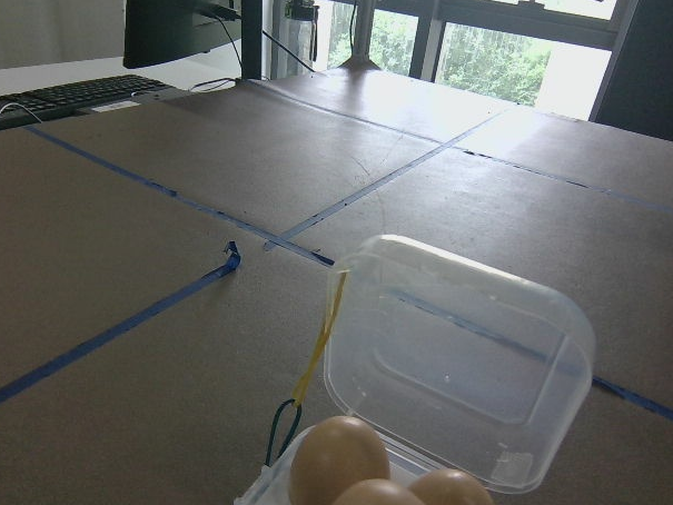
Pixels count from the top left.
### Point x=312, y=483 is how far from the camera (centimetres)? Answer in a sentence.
The z-distance from the camera to point x=312, y=483 is 20.7 centimetres.

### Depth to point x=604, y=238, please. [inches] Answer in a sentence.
Looking through the camera, point x=604, y=238 is about 21.9 inches away.

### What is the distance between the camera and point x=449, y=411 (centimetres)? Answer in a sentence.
From where the picture was taken, point x=449, y=411 is about 31.2 centimetres away.

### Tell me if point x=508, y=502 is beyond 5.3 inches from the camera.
Yes.

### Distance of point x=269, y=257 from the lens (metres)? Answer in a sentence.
From where the picture was taken, point x=269, y=257 is about 0.447 metres away.

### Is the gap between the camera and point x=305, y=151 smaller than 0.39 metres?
No.

